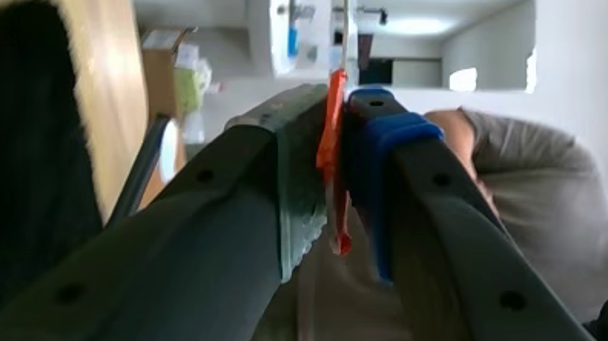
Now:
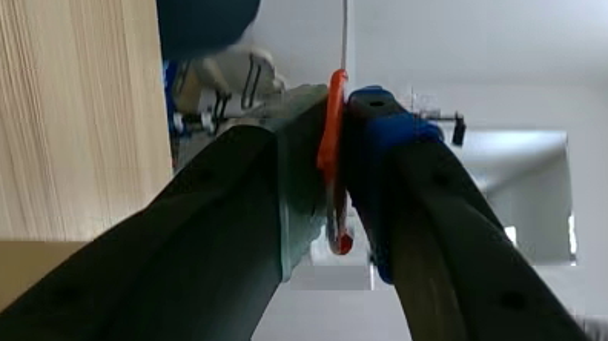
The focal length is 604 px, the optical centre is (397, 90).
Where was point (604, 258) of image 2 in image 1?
[560, 86]
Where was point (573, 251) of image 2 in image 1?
[532, 78]
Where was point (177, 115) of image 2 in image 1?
out of view
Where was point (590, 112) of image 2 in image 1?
out of view
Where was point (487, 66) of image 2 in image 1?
out of view
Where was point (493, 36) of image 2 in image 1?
out of view
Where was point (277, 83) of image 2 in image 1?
out of view
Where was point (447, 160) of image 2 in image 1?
on the gripper
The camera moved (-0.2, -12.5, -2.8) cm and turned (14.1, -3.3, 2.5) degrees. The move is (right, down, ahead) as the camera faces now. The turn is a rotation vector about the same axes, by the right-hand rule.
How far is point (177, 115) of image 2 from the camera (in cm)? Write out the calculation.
In image 1: out of view, so can't triangulate
Depth by eye ~ 191.6 cm
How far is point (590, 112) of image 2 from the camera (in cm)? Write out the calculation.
In image 1: out of view, so can't triangulate
Depth by eye ~ 258.1 cm
